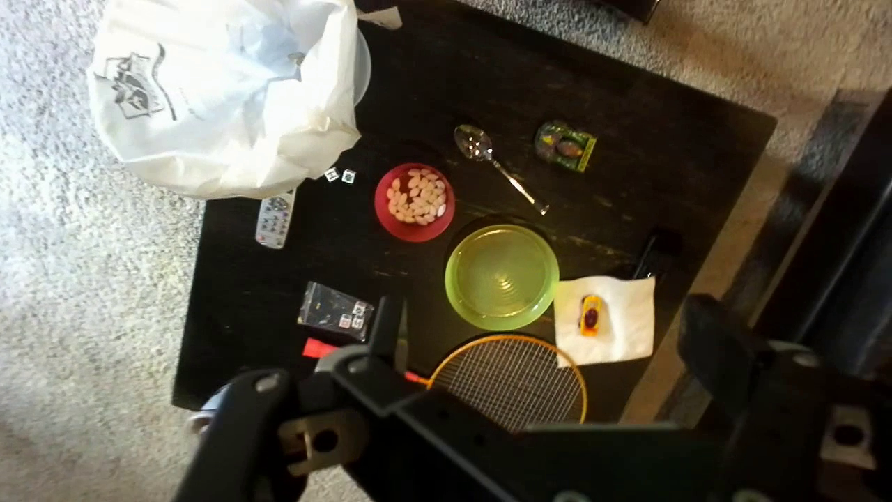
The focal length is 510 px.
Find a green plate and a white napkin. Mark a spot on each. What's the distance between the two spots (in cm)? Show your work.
Green plate: pixel (503, 274), depth ≈ 84.8 cm
White napkin: pixel (621, 342), depth ≈ 88.5 cm
Gap across the image ≈ 24.0 cm
Depth gap = 88.5 - 84.8 = 3.7 cm
Distance = √(gap across the image² + depth gap²) = √(24.0² + 3.7²) = 24.3 cm
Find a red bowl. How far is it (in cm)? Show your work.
Location: (410, 232)
Edges: (374, 202), (454, 202)
Size in pixels = 454 - 374 = 80 px
Physical size ≈ 12.6 cm
Distance = focal length × physical size / size in pixels = 510 × 12.6 / 80 = 80.3 cm
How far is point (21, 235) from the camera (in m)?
1.238
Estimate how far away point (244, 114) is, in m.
0.551
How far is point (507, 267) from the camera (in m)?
0.844
